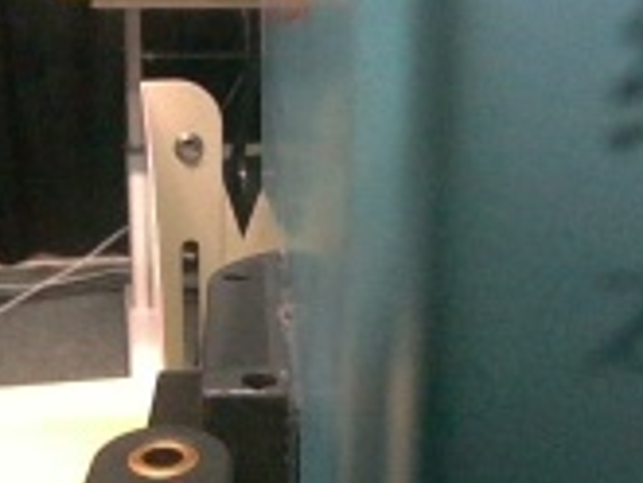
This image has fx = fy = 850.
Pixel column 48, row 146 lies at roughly 72.6 inches from the camera.
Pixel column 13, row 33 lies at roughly 68.6 inches from the camera.
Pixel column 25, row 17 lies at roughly 68.4 inches from the camera.
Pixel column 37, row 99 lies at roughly 70.9 inches from the camera.
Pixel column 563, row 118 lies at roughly 1.4 inches from the camera.
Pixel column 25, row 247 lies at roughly 75.1 inches from the camera.
